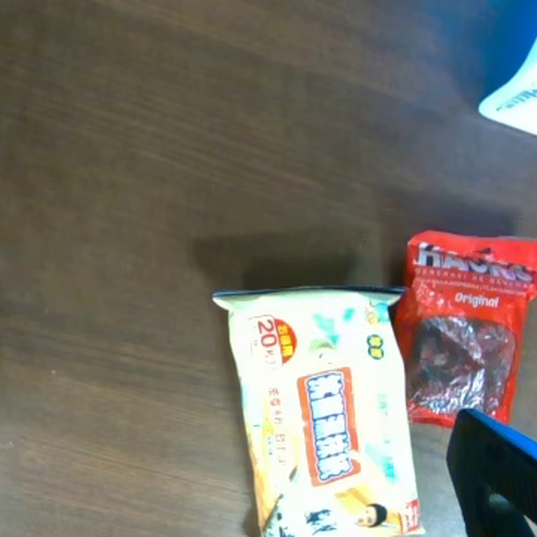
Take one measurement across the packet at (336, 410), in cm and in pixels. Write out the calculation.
Physical size ≈ 11.4 cm
Edges: (245, 419), (403, 405)
Apparent size = √((403 - 245)² + (419 - 405)²) = 159 px
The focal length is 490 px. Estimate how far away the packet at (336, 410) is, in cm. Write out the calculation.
Depth = focal length · physical size / apparent size = 490 · 11.4 / 159 = 35.1 cm
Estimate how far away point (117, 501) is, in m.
0.375
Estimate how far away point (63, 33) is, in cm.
36.1
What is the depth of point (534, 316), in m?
0.400
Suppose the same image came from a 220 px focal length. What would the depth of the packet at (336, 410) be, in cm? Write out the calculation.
Depth = focal length · physical size / apparent size = 220 · 11.4 / 159 = 15.8 cm
